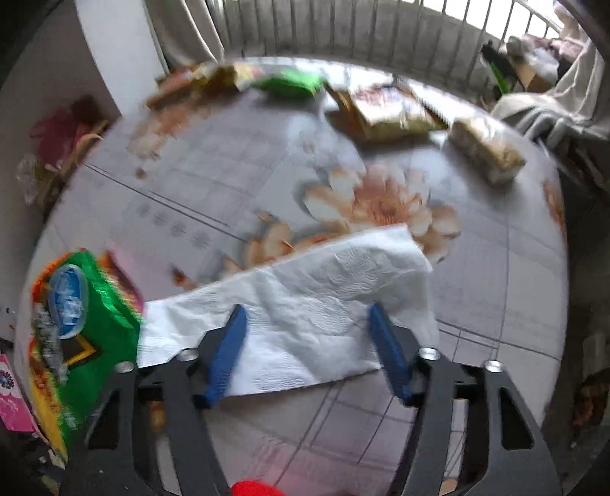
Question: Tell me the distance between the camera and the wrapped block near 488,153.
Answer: As far as I can tell, the wrapped block near 488,153 is 14.9 centimetres from the camera.

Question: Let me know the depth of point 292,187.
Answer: Measured from the camera, point 292,187 is 16.1 centimetres away.

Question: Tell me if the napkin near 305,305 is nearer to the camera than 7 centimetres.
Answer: no

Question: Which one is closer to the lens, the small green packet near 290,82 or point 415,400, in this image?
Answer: Of the small green packet near 290,82 and point 415,400, the lower depth value goes to point 415,400.

